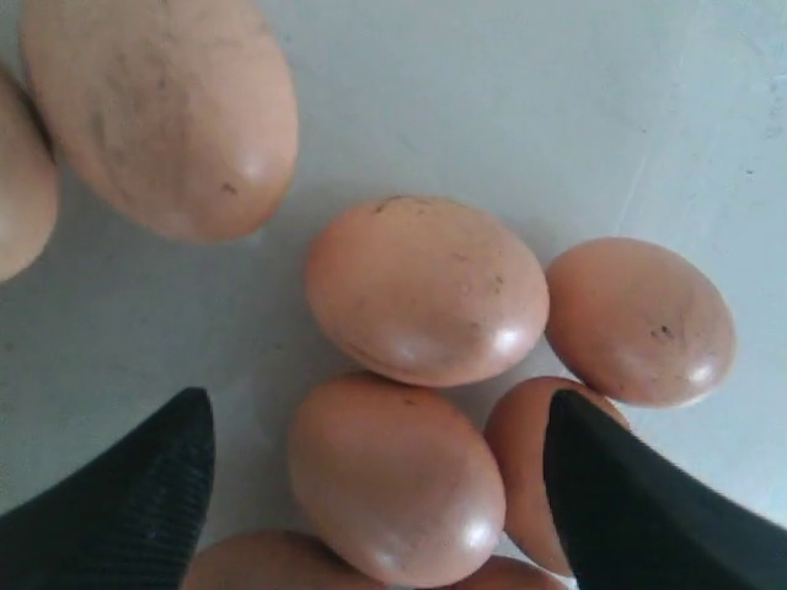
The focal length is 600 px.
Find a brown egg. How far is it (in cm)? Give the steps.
Position in the image: (397, 484)
Edges: (309, 394), (480, 564)
Size in the image = sqrt((480 - 309)**2 + (564 - 394)**2) = 241 px
True size ~ 5.1 cm
Distance = focal length * true size / size in the image = 600 * 5.1 / 241 = 12.7 cm
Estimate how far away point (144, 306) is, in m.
0.14
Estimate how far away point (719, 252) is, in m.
0.21
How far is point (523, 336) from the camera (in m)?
0.13
